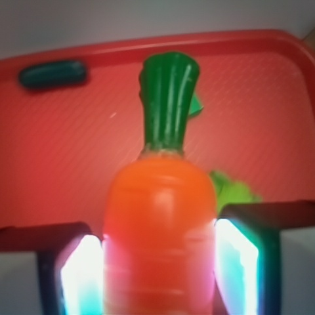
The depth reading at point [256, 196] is 194 mm.
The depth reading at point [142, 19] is 207 mm.
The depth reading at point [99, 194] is 215 mm.
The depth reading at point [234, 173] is 220 mm.
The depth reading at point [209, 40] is 226 mm.
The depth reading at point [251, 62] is 236 mm.
